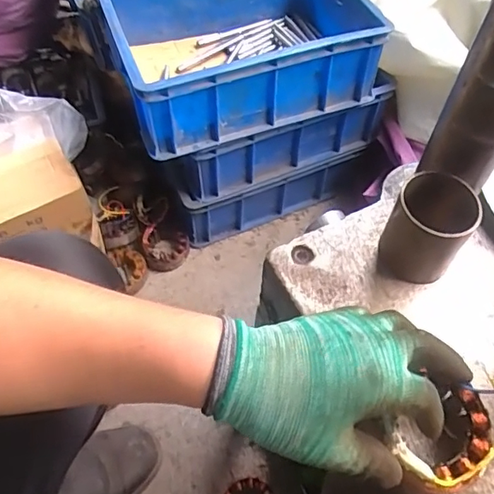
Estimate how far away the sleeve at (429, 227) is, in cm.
46.3
